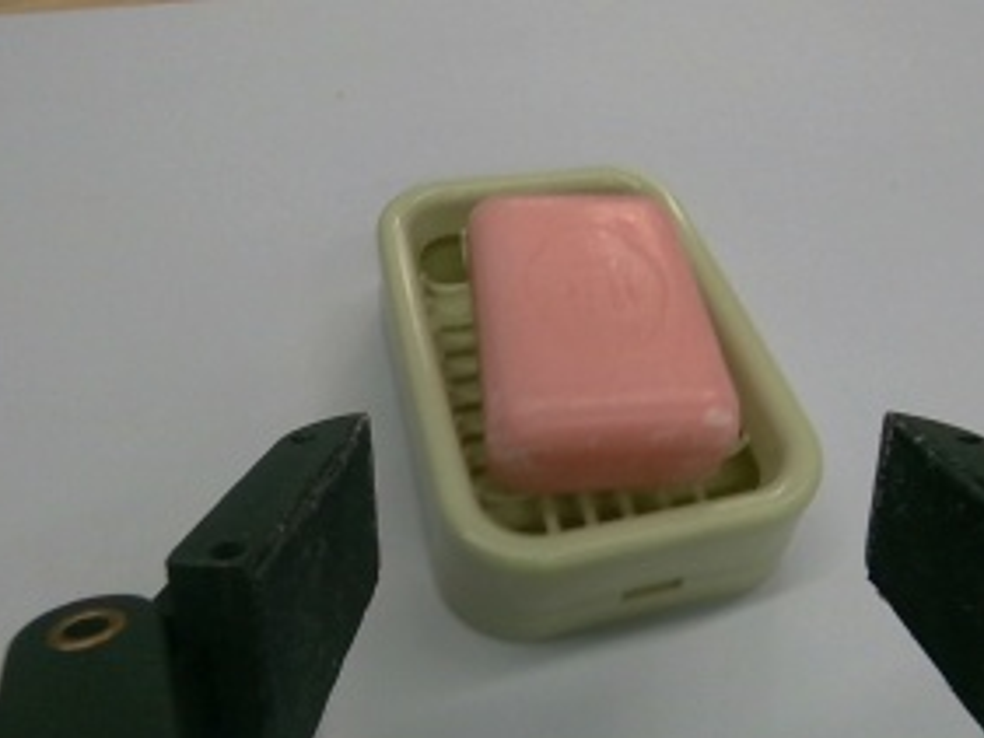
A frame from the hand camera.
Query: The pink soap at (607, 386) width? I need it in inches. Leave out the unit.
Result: 2.0
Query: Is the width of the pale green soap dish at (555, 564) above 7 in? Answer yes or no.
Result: no
